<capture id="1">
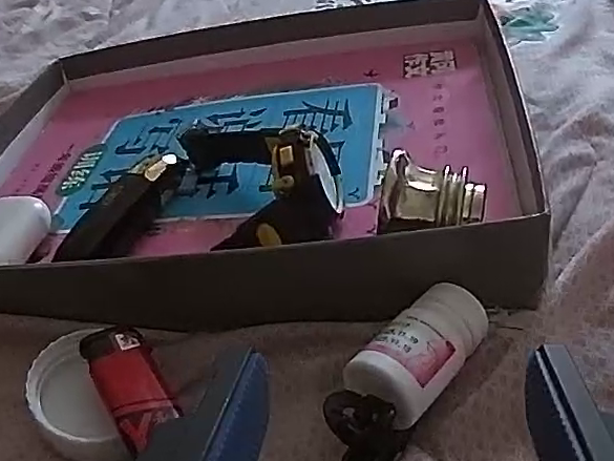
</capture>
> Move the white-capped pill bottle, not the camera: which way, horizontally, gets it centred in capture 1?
Left
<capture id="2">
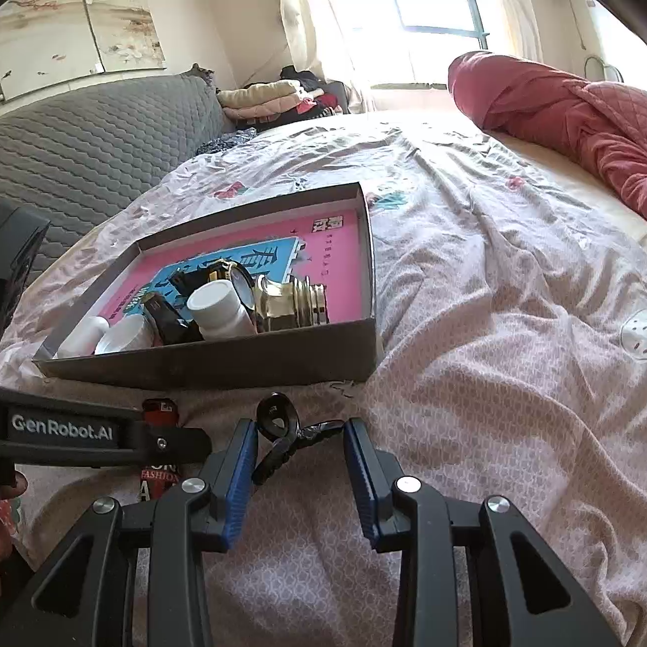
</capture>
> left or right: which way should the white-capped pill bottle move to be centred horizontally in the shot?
Right
